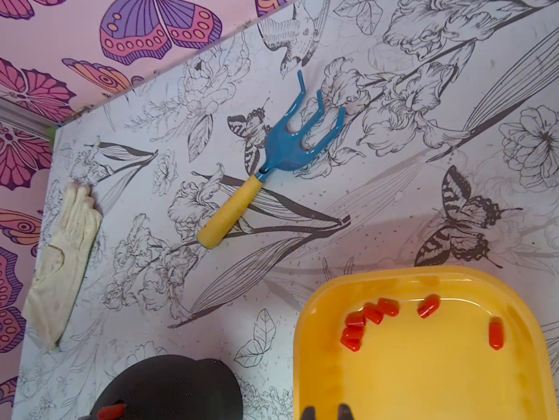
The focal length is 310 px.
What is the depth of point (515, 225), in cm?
24.7
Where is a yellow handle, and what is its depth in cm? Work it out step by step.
Position in the image: (219, 224)
Endpoints: (203, 244), (258, 179)
Span in the image = √((258 − 203)² + (244 − 179)²) = 85 px
Physical span ≈ 9.7 cm
Depth = focal length × physical span / span in the image = 310 × 9.7 / 85 = 35.4 cm
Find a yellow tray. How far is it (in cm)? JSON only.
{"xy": [454, 408], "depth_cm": 24.3}
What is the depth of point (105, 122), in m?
0.561
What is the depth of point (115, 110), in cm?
55.3
